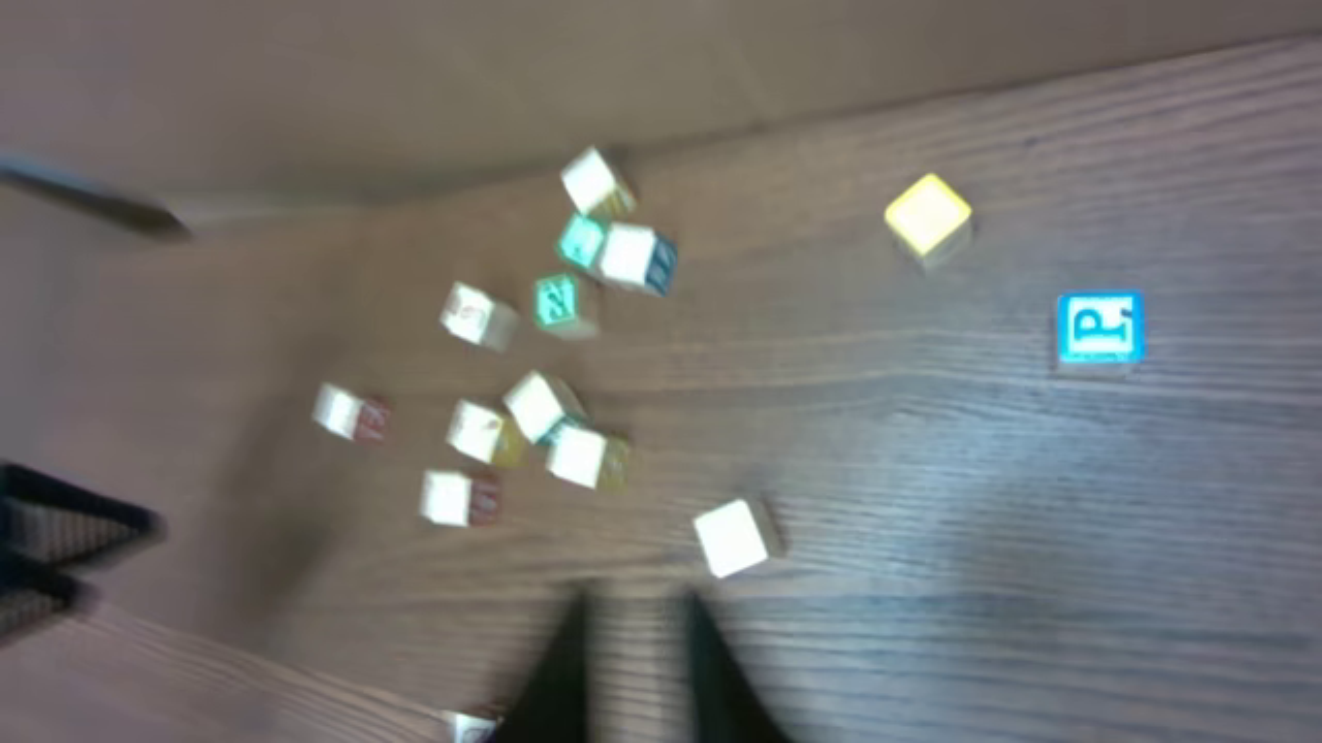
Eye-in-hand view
Input: Suppose you skip the blue-marked cube at column 1099, row 316 except when it is nearer the camera than the pale wooden cube at column 480, row 318. Do you skip the blue-marked cube at column 1099, row 316?
1. yes
2. no
Output: 2.
Input: If a ripple spread out evenly in all directions from the camera, which object would it pass second, the pale wooden cube at column 480, row 318 or the blue-marked cube at column 1099, row 316?
1. the blue-marked cube
2. the pale wooden cube
Output: 2.
Input: To decrease the gap between the blue-marked cube at column 1099, row 316 and the pale wooden cube at column 480, row 318 by moving only the blue-marked cube at column 1099, row 316, do I sweep it left or right in the image?
1. left
2. right
Output: 1.
Input: Which way, right or left, should the robot turn its wrist to bring the blue-marked cube at column 1099, row 316 to the middle of the picture?
1. right
2. left
Output: 1.
